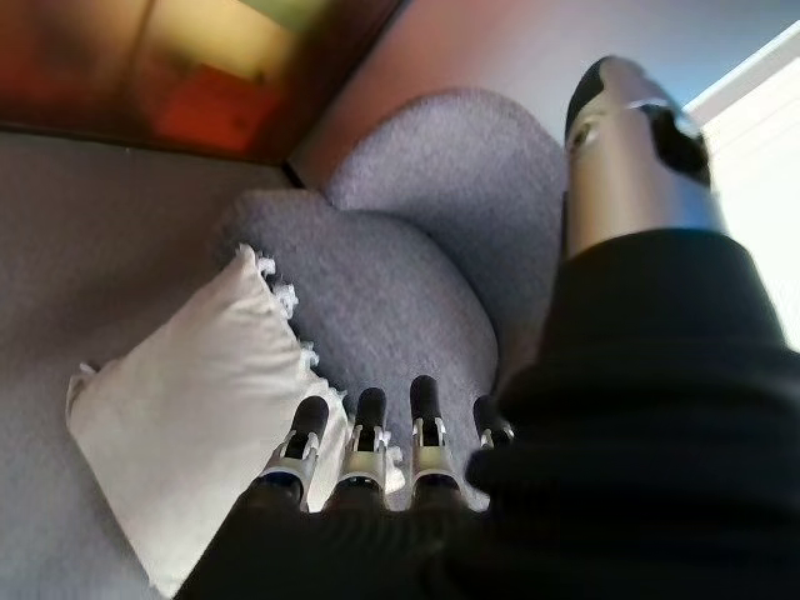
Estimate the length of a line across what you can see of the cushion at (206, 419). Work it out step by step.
True size ≈ 32.2 cm
Endpoints: (103, 496), (304, 348)
Size in pixels = √((304 - 103)² + (496 - 348)²) = 250 px
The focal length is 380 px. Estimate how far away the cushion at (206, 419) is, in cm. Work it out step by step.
Distance from the camera = focal length · true size / size in pixels = 380 · 32.2 / 250 = 48.9 cm
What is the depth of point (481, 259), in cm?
100.1
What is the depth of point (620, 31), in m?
0.884
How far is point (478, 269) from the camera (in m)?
1.011
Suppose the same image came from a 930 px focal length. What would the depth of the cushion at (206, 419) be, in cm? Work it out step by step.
Distance from the camera = focal length · true size / size in pixels = 930 · 32.2 / 250 = 119.8 cm
